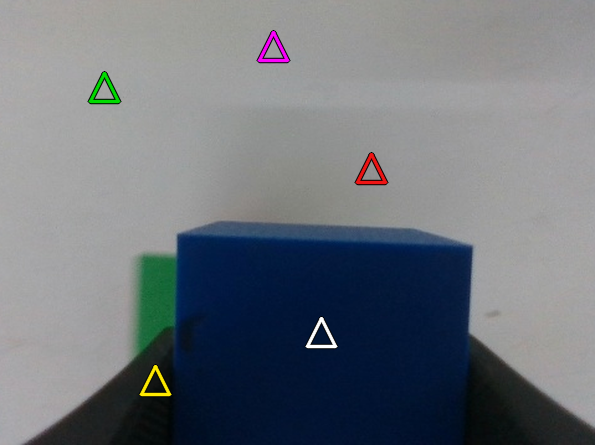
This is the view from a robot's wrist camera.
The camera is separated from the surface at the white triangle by 10 centimeters.
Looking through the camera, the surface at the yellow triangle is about 9 centimeters away.
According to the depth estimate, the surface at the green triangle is 33 centimeters from the camera.
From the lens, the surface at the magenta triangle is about 34 centimeters away.
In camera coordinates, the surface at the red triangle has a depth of 33 centimeters.
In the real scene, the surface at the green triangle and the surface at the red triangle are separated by 16 centimeters, point to point.
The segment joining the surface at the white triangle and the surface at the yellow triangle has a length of 3 centimeters.
